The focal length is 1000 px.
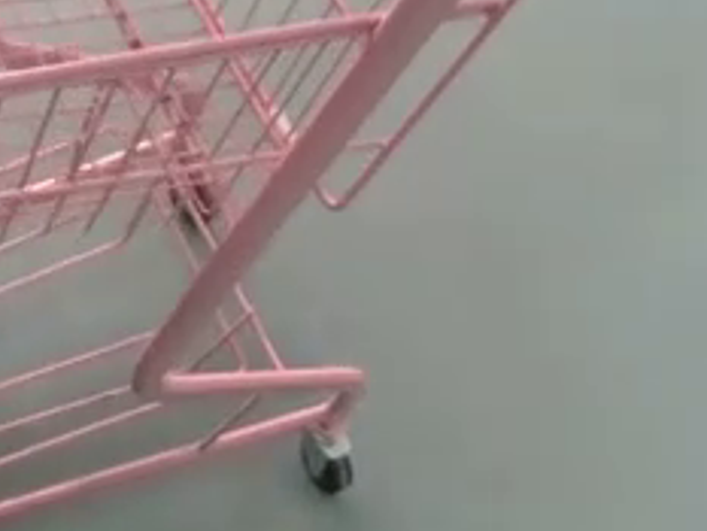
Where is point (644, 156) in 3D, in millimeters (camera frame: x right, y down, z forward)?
(446, -168, 1602)

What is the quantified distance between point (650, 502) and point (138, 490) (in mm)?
642

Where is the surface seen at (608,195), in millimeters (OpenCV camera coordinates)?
(374, -103, 1532)

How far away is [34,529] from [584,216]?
884mm

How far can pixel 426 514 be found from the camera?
1.180 m

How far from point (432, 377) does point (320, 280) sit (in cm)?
18.8

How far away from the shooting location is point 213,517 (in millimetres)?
1093

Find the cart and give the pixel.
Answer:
[213,31]

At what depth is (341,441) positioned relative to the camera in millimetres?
1113

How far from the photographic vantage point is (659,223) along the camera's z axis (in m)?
1.548

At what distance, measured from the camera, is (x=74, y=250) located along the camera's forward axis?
3.935 ft

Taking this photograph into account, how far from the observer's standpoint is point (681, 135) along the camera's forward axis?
1.662m

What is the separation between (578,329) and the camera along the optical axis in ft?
4.577

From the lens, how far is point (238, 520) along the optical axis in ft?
3.613

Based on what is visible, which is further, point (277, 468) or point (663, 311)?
point (663, 311)

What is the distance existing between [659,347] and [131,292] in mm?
732
